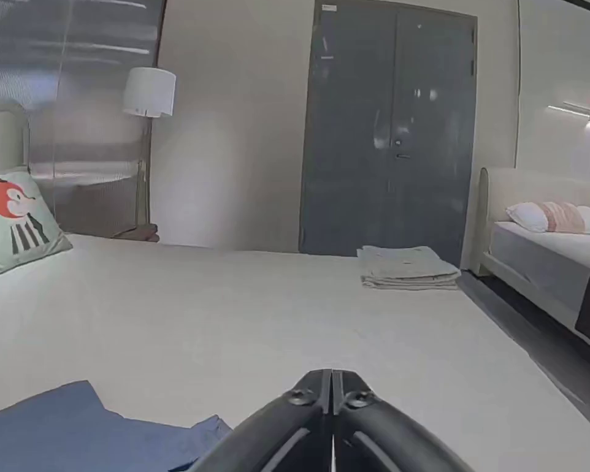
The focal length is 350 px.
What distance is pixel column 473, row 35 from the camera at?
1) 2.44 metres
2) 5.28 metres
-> 1) 2.44 metres
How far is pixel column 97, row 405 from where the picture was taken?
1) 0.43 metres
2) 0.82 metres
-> 1) 0.43 metres
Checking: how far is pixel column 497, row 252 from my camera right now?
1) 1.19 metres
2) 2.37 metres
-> 2) 2.37 metres
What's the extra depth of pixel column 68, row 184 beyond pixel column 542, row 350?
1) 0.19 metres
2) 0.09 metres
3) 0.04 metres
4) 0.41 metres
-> 4) 0.41 metres
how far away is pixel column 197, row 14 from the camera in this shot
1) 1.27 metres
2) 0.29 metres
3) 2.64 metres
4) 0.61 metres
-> 3) 2.64 metres
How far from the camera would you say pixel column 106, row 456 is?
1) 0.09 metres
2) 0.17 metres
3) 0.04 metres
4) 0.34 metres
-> 4) 0.34 metres
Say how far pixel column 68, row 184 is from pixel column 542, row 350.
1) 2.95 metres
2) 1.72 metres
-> 1) 2.95 metres
